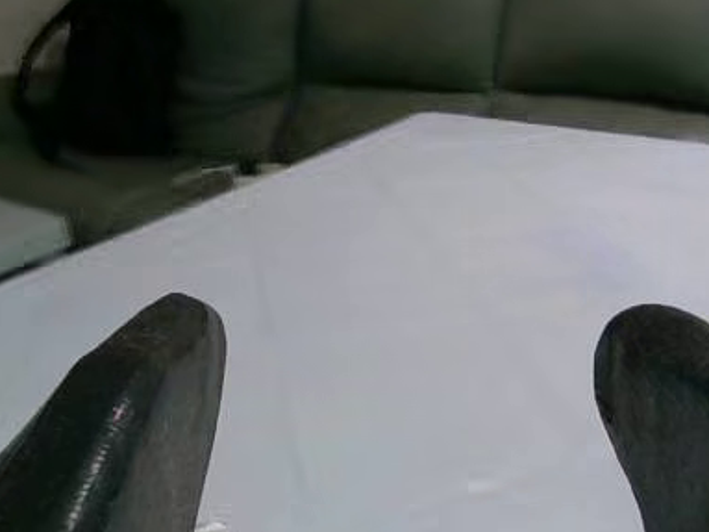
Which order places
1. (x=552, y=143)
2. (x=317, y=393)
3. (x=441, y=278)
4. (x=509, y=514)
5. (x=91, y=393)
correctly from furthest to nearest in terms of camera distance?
1. (x=552, y=143)
2. (x=441, y=278)
3. (x=317, y=393)
4. (x=509, y=514)
5. (x=91, y=393)

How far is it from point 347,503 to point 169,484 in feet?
0.601

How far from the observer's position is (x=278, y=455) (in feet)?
0.892

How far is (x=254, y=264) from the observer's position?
1.437ft

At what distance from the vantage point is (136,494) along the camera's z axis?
6.4 cm

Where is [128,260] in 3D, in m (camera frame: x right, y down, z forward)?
(-0.132, -0.003, 0.437)

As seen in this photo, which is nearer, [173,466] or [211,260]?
[173,466]

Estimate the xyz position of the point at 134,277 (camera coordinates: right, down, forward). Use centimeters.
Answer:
(-12.2, 0.6, 41.5)

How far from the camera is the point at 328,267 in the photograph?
1.423ft

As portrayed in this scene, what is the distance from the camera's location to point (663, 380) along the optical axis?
0.275 ft

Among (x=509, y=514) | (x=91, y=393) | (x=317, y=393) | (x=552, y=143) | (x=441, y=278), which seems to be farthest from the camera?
(x=552, y=143)

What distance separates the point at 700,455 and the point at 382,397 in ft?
0.778

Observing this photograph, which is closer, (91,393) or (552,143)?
(91,393)

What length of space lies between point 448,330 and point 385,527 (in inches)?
5.54

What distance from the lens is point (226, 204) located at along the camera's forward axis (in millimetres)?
541

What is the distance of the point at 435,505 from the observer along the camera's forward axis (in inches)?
9.74

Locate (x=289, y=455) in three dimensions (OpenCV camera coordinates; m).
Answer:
(-0.024, 0.069, 0.272)

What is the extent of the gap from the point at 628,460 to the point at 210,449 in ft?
0.182

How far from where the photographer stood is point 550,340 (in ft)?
1.169

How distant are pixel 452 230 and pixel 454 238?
0.012 metres

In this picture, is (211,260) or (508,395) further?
(211,260)

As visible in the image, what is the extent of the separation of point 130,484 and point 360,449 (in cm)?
21.9

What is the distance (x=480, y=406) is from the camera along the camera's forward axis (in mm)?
302
